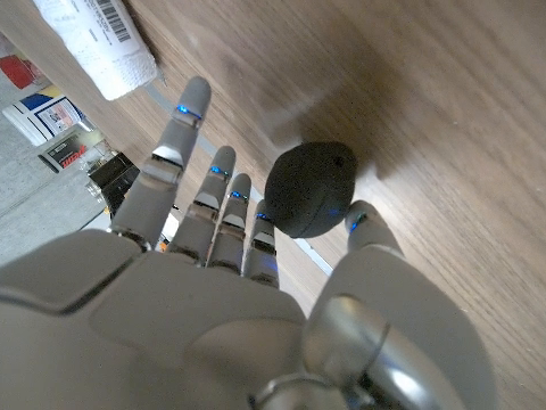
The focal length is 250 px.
Of the spot at (545, 257) and the spot at (438, 33), which has the smaller depth?
the spot at (438, 33)
Of the spot at (505, 41) and the spot at (509, 352), which has the smaller depth?
the spot at (505, 41)
Of the spot at (121, 21) and the table located at (503, 136), which has the smaller depth?
the table located at (503, 136)
Of the spot at (68, 31) and the spot at (494, 201), which has the smaller depth?
the spot at (494, 201)
Between the table located at (503, 136) and the spot at (438, 33), how far is it?
4.5 cm
Taking depth into account, what's the distance between the spot at (509, 352) and the spot at (68, 31)?
36.3 cm
If you stretched a string from the spot at (494, 201) straight to the spot at (505, 41), how long would it be?
6.4 cm
